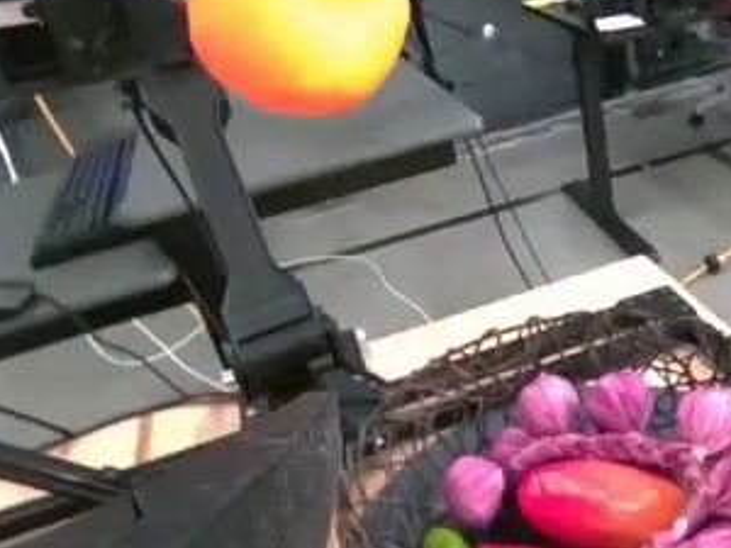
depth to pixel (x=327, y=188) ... 1.03 m
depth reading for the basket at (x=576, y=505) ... 0.50 m
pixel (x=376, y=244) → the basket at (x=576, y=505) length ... 2.62 m
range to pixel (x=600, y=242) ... 2.67 m
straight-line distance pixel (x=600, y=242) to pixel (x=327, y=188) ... 1.86 m
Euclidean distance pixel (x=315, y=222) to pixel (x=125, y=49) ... 3.07 m
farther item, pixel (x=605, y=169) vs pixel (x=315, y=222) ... Pixel (x=315, y=222)
